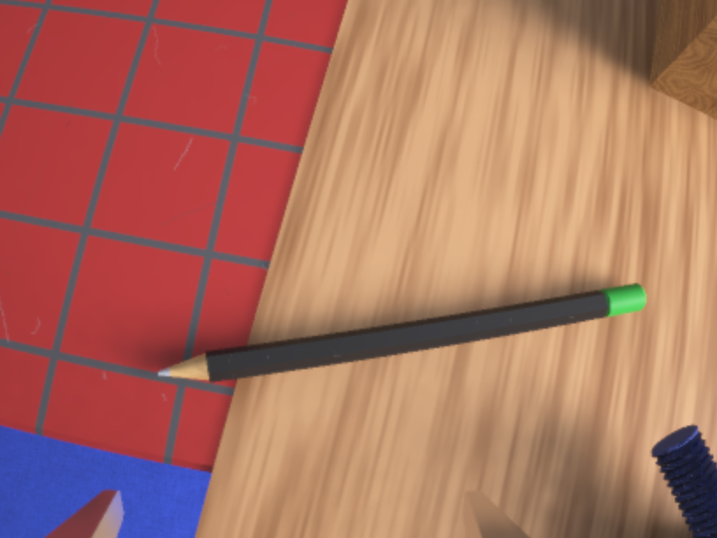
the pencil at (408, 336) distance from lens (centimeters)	19.9
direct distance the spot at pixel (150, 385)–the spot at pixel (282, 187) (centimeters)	6.9
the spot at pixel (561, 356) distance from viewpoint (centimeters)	21.2
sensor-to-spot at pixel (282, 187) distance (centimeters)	21.5
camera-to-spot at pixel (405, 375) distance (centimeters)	20.4
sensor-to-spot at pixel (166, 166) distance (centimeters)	21.1
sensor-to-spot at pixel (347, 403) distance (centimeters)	20.0
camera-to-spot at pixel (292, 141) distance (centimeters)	21.9
